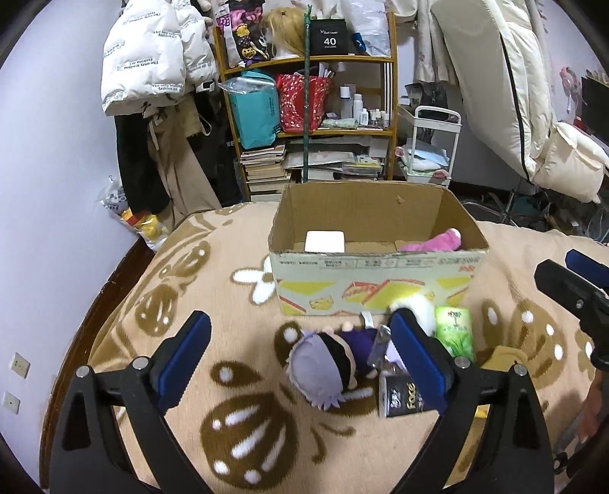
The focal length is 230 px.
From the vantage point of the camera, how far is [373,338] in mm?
234

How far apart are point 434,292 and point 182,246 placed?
45.4 centimetres

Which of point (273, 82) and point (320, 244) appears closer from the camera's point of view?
point (320, 244)

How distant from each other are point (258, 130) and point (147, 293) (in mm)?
757

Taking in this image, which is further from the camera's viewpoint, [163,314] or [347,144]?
[347,144]

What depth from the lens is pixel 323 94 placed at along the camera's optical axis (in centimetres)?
78.8

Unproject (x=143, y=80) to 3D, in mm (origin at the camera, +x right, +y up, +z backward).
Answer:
(-449, 479, -422)

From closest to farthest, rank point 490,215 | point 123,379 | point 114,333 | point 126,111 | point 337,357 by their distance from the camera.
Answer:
point 123,379 < point 337,357 < point 114,333 < point 126,111 < point 490,215

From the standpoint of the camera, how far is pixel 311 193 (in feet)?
1.071

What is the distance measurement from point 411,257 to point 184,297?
31.9cm

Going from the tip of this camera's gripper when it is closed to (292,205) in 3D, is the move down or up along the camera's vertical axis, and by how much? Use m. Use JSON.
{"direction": "up", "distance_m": 0.097}

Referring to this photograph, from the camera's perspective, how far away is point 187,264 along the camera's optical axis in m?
0.382

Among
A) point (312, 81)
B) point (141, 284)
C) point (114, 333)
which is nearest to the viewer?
point (114, 333)

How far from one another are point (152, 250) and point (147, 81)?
33.81 inches

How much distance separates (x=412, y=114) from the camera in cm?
68.7

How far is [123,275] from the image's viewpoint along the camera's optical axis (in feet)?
3.124

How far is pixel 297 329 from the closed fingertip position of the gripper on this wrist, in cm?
15.8

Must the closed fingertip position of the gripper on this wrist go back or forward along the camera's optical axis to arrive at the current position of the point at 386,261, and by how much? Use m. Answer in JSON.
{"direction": "forward", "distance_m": 0.082}

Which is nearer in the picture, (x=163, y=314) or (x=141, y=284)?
(x=163, y=314)

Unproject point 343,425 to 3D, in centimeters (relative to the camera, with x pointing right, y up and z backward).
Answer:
(4.4, -18.4, -19.0)

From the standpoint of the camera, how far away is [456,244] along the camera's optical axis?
0.252 meters

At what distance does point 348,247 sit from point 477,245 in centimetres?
20.1

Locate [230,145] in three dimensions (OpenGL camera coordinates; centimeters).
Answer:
(-33.3, 48.2, -99.2)

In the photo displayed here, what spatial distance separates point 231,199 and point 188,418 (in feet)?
3.626

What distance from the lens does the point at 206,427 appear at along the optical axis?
18.7 centimetres

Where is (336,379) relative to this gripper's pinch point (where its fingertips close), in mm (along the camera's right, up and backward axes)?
(34, -90, -66)

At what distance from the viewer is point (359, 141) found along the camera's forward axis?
3.148ft
